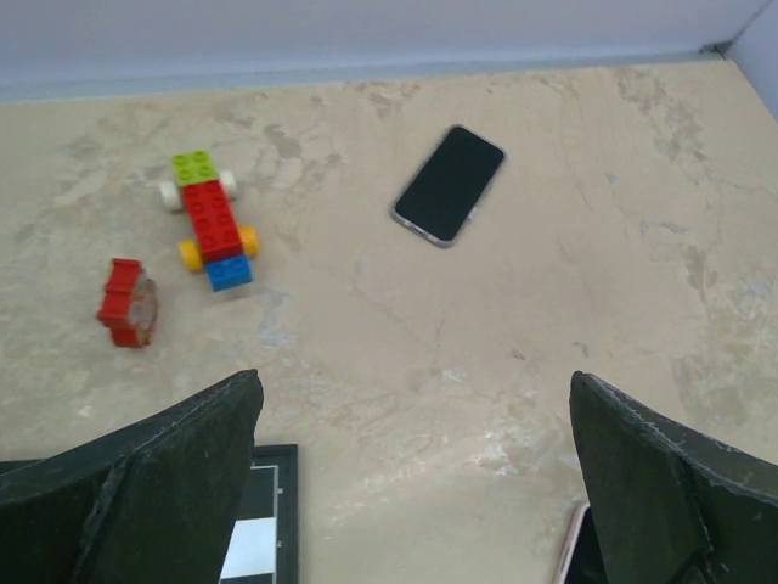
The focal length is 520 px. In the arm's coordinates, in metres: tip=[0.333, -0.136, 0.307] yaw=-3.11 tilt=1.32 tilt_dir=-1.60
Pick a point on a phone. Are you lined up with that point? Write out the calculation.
Phone: pixel (433, 207)
Spot straight below the gripper: (343, 496)
Error right in the image ≈ 0.068 m
Error up in the image ≈ 0.277 m
Image right, in the arm's axes = (cos(yaw), sin(yaw)) = (cos(-3.11), sin(-3.11)) = (-1.000, -0.032)
Image up, in the arm's axes = (-sin(yaw), cos(yaw)) = (0.032, -1.000)
Move = error right · image right + error up · image up = 0.068 · (-1.000, -0.032) + 0.277 · (0.032, -1.000) = (-0.059, -0.279) m
New position = tip + move = (0.333, -0.136) + (-0.059, -0.279) = (0.274, -0.415) m
Length of the move = √((-0.059)² + (-0.279)²) = 0.285 m
Lined up (within 0.02 m)? 0.285 ≥ 0.02, so no
